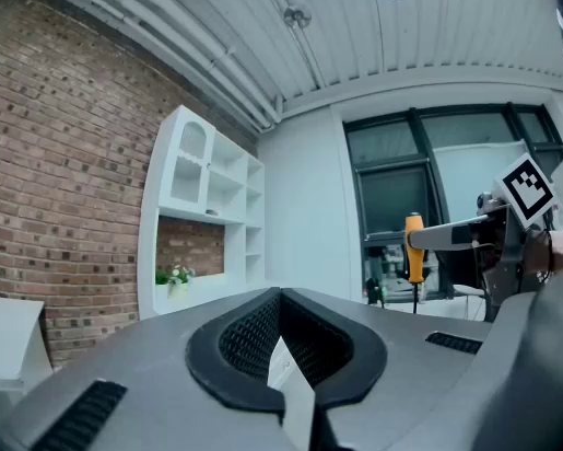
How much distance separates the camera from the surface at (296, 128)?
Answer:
183 centimeters
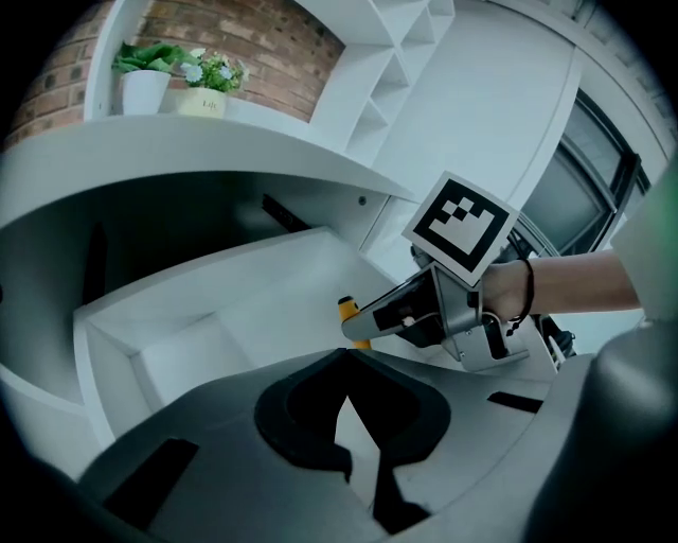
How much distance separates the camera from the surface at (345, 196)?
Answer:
26 centimeters
